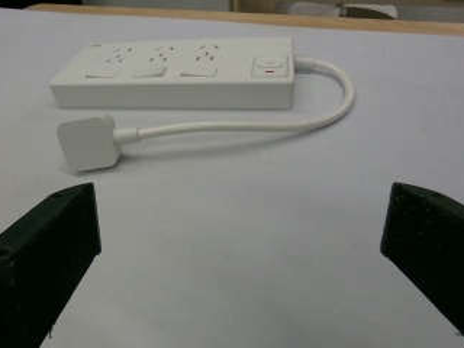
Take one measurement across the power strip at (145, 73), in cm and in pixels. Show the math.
Actual size: about 21.1 cm
Endpoints: (58, 73), (293, 73)
Size in pixels = 293 - 58 = 235 px
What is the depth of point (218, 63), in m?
0.269
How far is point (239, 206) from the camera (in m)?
0.187
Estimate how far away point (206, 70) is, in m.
0.260
